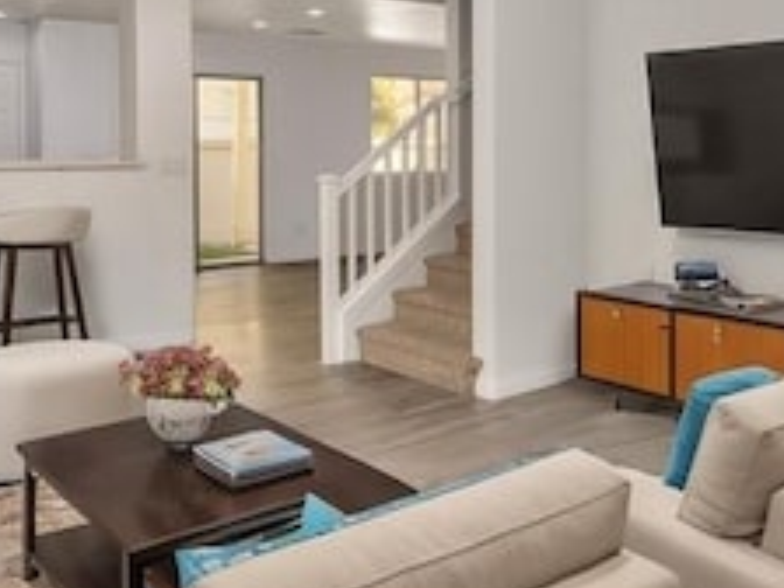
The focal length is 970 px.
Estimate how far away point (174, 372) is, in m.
2.736
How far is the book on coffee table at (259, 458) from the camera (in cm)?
257.2
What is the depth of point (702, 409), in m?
2.023
